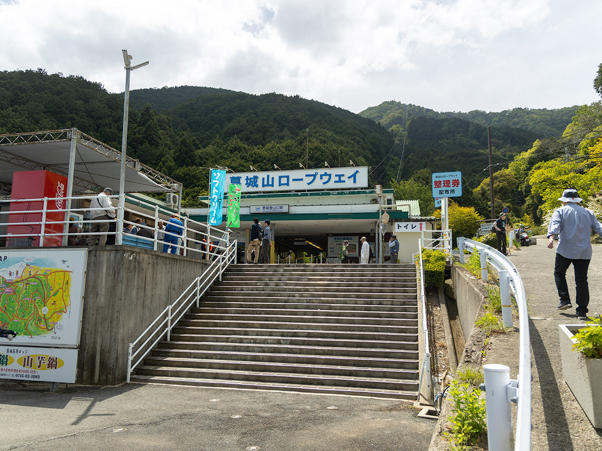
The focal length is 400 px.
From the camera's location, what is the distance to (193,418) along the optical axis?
5.90 metres

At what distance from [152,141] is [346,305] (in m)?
53.5

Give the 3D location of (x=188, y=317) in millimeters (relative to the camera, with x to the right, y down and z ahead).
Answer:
(-3092, 2527, 11077)

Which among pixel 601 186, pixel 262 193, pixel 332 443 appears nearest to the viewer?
pixel 332 443

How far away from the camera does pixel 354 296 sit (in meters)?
11.6

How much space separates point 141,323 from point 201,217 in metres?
15.5

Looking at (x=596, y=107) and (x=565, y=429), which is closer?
(x=565, y=429)

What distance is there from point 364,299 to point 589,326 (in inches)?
326

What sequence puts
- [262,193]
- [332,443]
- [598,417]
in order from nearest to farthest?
[598,417] → [332,443] → [262,193]

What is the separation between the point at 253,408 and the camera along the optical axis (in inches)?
251

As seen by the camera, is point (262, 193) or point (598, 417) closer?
point (598, 417)

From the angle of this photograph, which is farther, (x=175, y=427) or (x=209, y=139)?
(x=209, y=139)

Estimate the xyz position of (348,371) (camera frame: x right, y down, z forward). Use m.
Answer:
(0.97, 3.01, 8.30)

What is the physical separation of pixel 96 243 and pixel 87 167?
5557mm

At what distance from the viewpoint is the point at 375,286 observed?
1228cm

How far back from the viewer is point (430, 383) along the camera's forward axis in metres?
7.11

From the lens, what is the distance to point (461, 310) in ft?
35.6

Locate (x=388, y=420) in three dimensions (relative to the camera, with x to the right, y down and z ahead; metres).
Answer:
(1.24, 2.77, 5.71)

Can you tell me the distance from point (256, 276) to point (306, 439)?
8.63 meters

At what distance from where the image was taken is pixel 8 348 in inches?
337

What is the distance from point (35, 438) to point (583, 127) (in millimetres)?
59883

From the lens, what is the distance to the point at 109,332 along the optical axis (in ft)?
27.4

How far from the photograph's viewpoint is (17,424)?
5.86 m
